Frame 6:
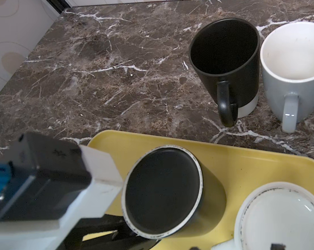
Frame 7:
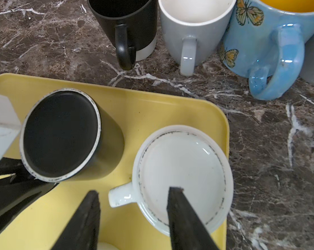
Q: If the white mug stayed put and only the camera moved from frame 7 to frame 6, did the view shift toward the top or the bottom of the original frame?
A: The top
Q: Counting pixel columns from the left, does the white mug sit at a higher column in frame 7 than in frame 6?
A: No
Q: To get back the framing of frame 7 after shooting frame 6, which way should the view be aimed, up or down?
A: Down
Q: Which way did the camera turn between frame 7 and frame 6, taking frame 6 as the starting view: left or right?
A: Right
